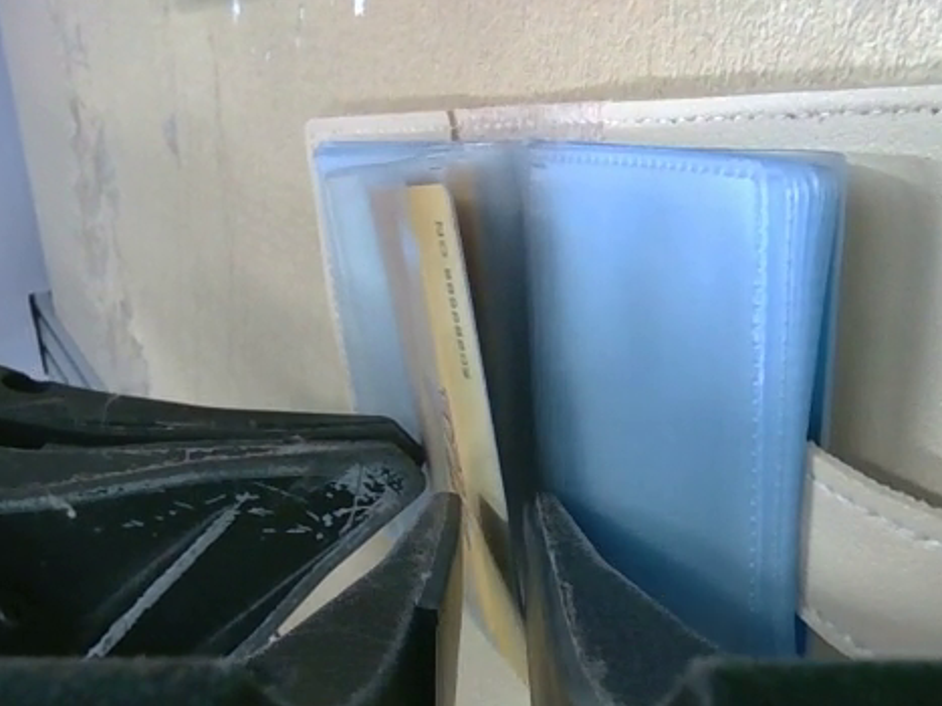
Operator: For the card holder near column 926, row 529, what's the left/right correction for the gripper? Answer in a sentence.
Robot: In the left-right direction, the card holder near column 926, row 529 is displaced from the claw by 1.8 in to the right.
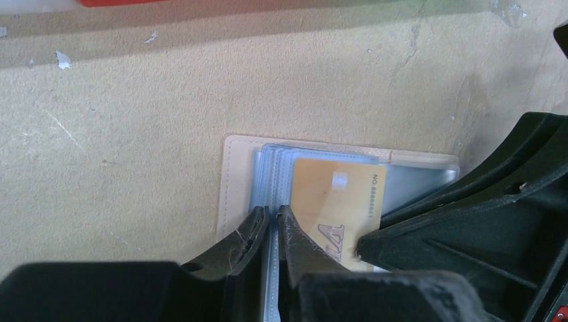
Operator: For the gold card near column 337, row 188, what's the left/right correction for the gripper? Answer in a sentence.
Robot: In the left-right direction, the gold card near column 337, row 188 is displaced from the claw by 1.4 in to the right.
